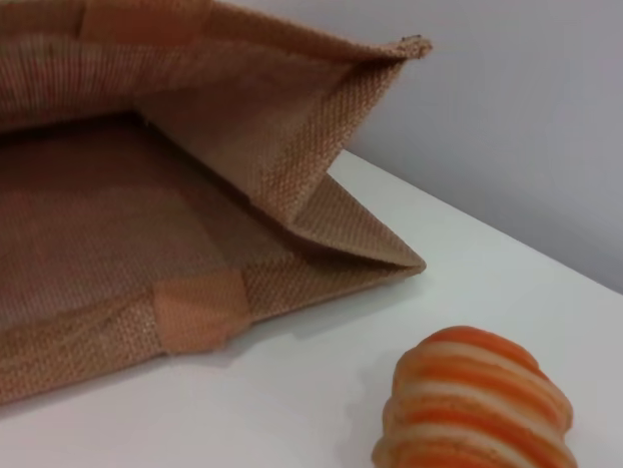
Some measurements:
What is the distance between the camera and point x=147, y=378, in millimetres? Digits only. 244
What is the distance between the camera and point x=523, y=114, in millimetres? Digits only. 363
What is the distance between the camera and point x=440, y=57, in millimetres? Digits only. 381
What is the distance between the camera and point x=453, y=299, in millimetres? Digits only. 303
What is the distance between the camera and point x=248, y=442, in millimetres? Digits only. 226
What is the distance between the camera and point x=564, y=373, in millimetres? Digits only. 272
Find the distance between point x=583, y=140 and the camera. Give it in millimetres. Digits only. 347
